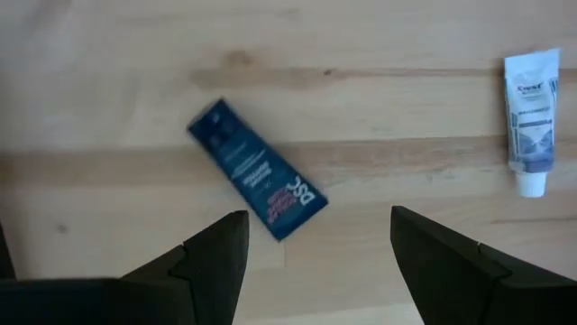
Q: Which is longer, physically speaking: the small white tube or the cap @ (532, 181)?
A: the small white tube
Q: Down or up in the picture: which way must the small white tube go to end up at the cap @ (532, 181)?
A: down
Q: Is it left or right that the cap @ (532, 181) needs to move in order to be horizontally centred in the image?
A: left
